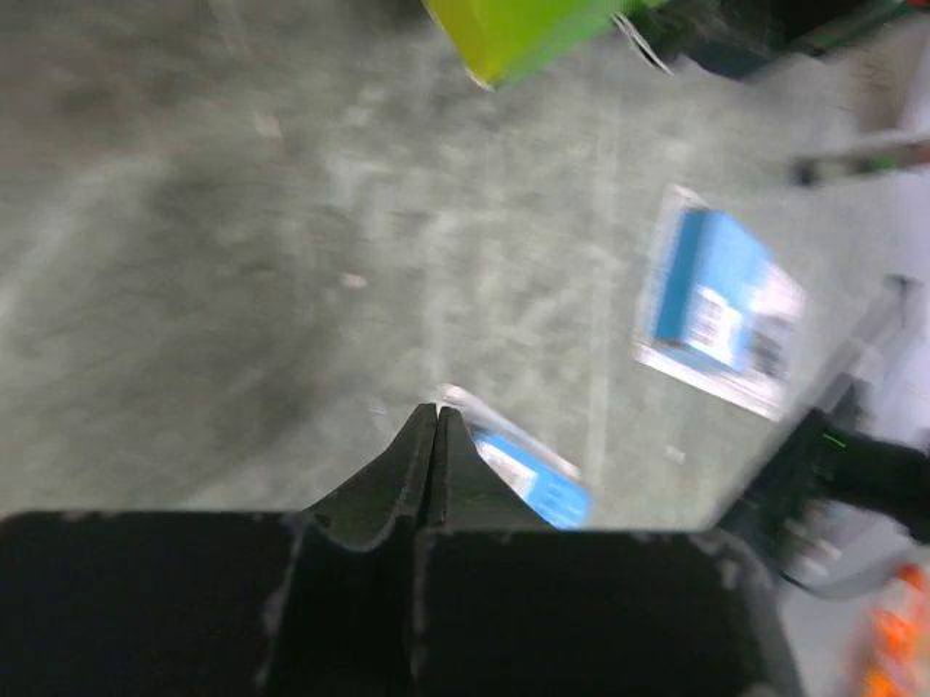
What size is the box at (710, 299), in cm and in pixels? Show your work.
Real size ≈ 8.9 cm
Edge pixels: (696, 369), (728, 216)
Apparent size = √((728 - 696)² + (369 - 216)²) = 156 px
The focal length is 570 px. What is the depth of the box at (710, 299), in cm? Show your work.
Distance = focal length × real size / apparent size = 570 × 8.9 / 156 = 32.5 cm
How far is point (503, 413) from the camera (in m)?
0.255
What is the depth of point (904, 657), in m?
0.735
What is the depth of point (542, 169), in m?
0.253
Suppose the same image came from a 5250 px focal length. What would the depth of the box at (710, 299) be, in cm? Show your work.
Distance = focal length × real size / apparent size = 5250 × 8.9 / 156 = 299.5 cm
